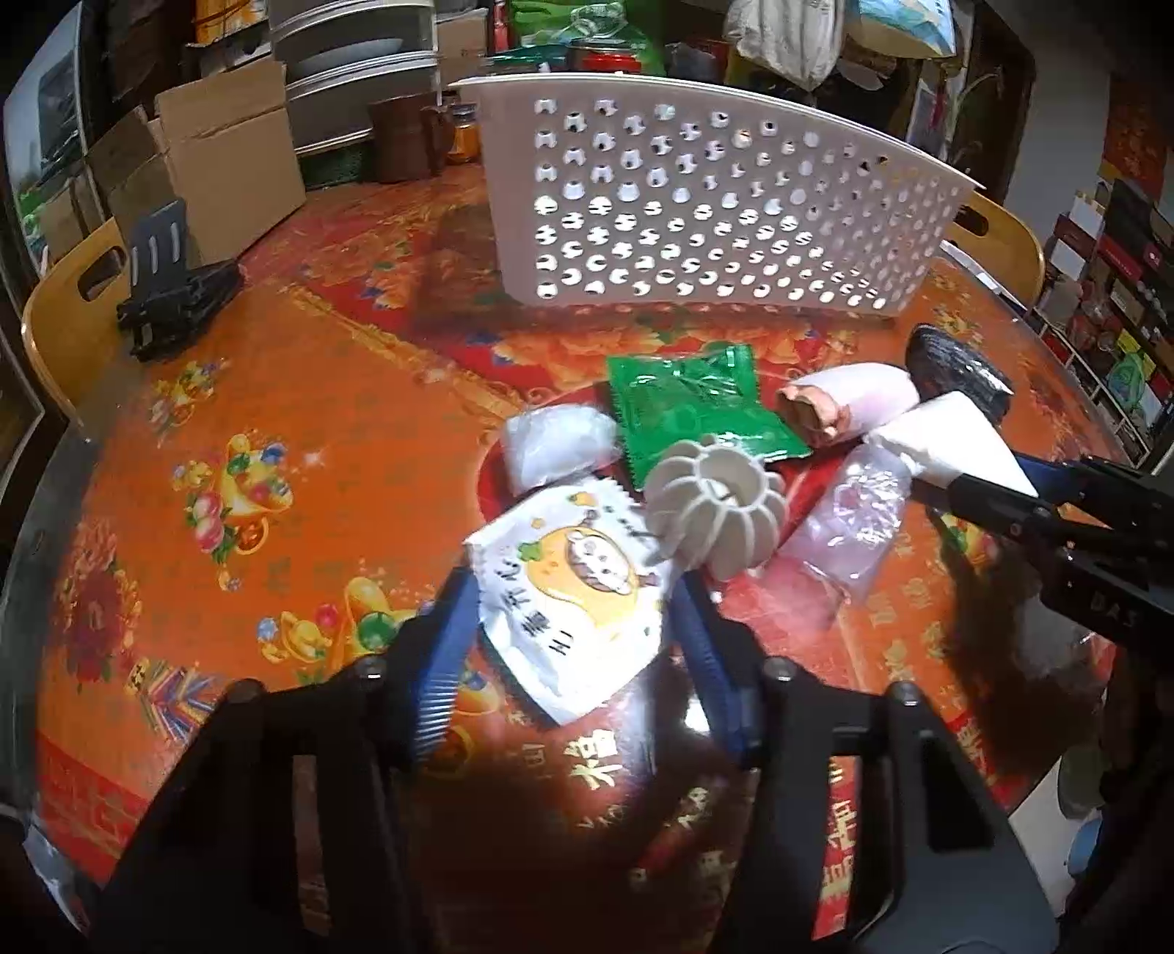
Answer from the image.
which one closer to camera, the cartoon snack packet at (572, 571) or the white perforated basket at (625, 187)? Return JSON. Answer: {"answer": "cartoon snack packet"}
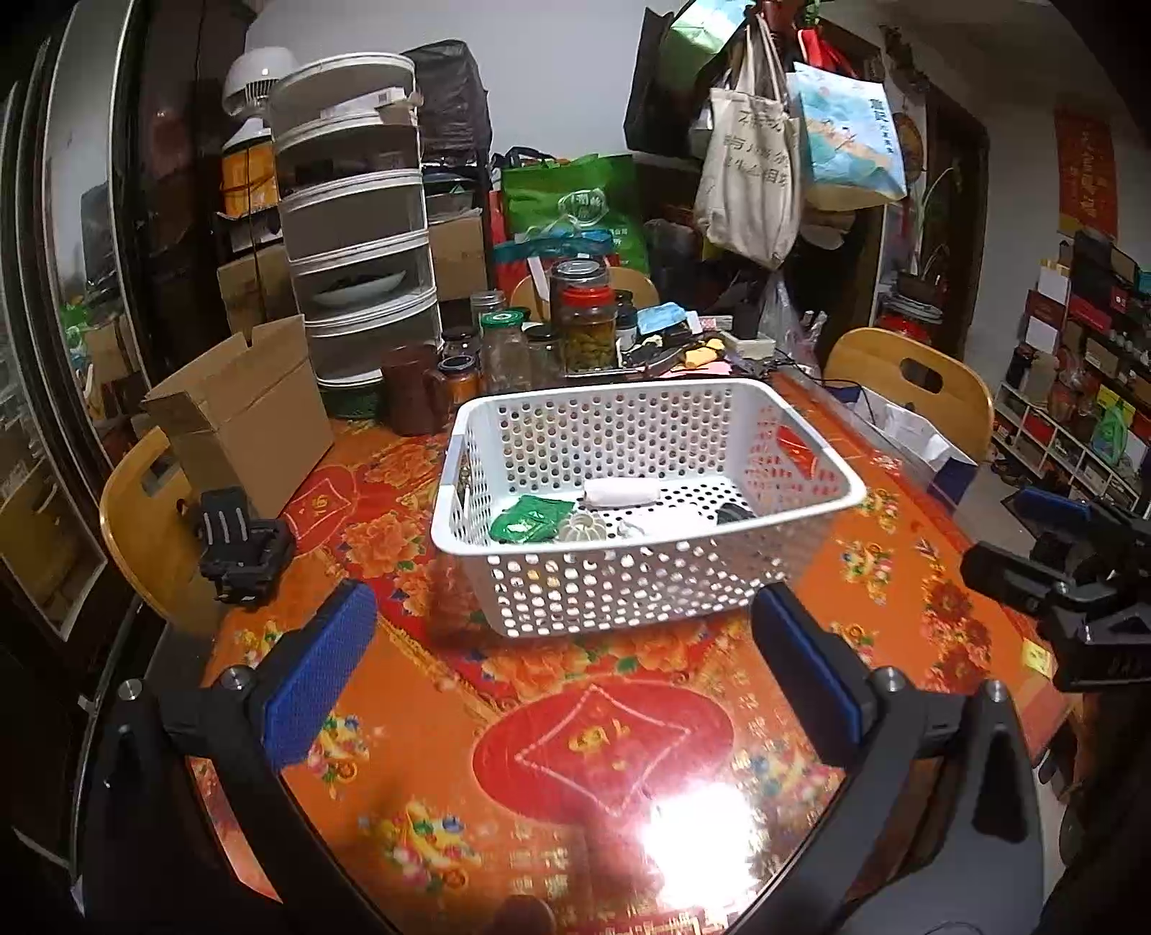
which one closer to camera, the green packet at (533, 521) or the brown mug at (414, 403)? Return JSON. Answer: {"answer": "green packet"}
